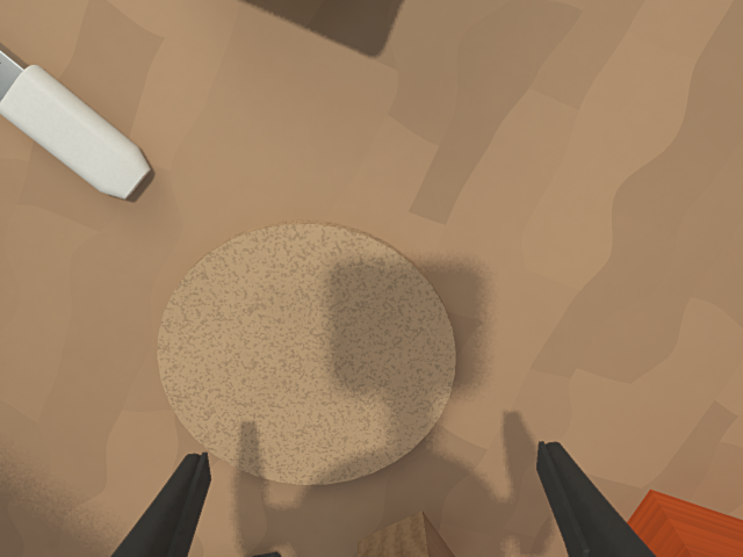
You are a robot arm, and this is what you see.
[request] Which is in closer range of the fingertips, the coaster at (307, 352) or the plug at (69, 128)?
[reply] The coaster
[request] wrist camera: gripper needs up or down to point at the surface at (98, 15)?
[reply] Up
[request] Which way should you move, and how far in each direction, so you point directly at the surface at (171, 328)? Roughly is fine.
[reply] Left: 0.06 m, then up: 0.01 m
[request] How far must I push the gripper forward so the fingertips line up with the surface at (691, 381)? Roughly is fine.
[reply] 0.05 m
[request] The surface at (691, 381) is on the left or the right of the end effector?
[reply] Right
